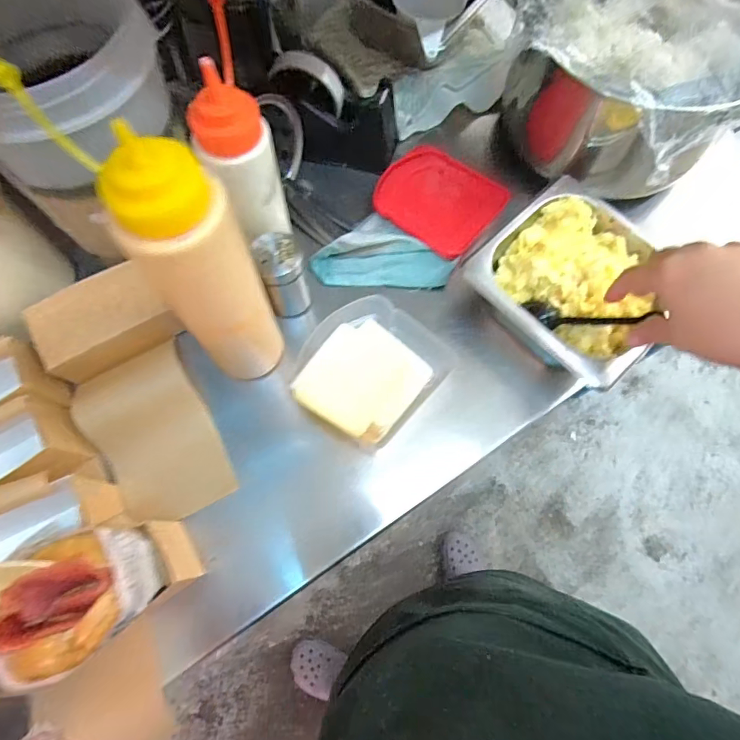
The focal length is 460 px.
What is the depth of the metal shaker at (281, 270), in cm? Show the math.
Edges: (269, 233), (302, 315)
Actual size ≈ 8.8 cm
Size in the image = sqrt((302 - 269)^2 + (315 - 233)^2) = 88 px
Distance = focal length * actual size / size in the image = 460 * 8.8 / 88 = 46.0 cm
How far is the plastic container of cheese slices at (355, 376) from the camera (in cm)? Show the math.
Edges: (407, 314), (325, 424)
Actual size ≈ 12.9 cm
Size in the image = sqrt((407 - 325)^2 + (424 - 314)^2) = 137 px
Distance = focal length * actual size / size in the image = 460 * 12.9 / 137 = 43.3 cm
